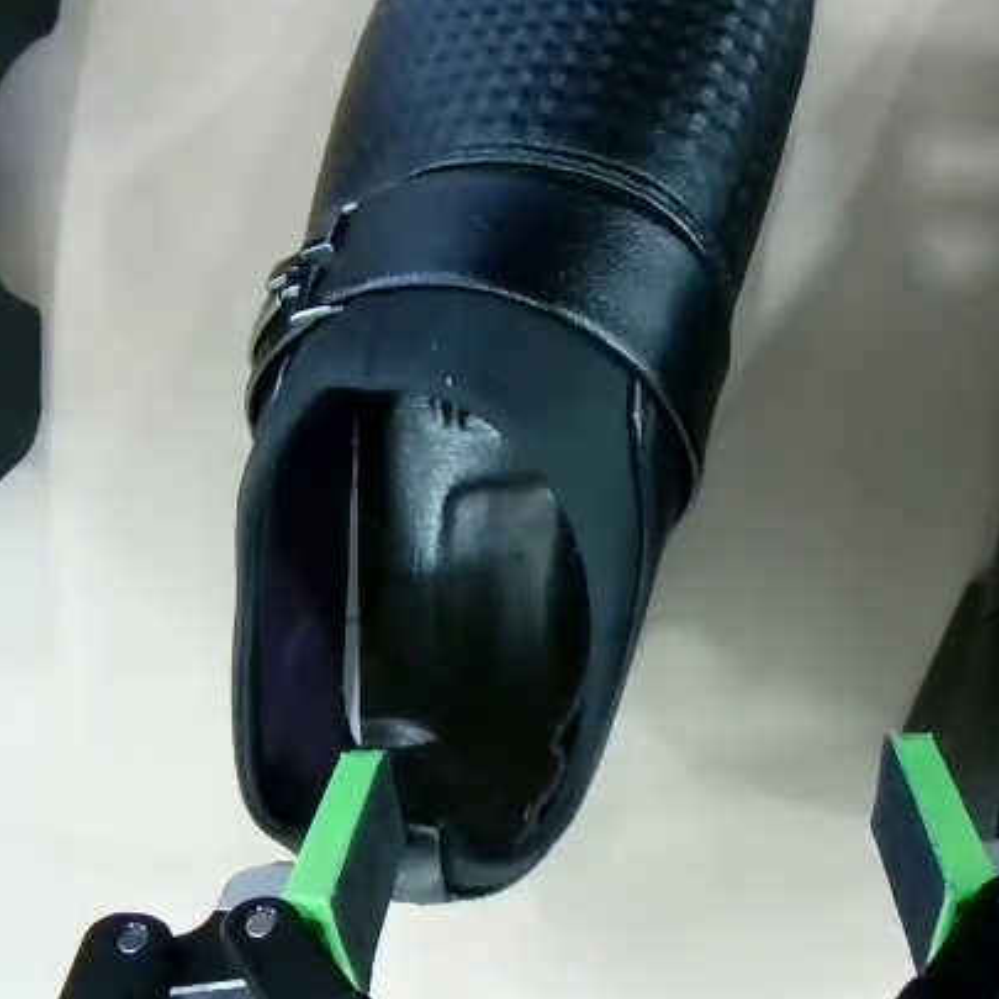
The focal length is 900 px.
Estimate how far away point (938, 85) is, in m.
0.183
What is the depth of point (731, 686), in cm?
23.3
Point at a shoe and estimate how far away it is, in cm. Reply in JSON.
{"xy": [492, 339], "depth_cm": 11.9}
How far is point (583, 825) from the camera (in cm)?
25.1
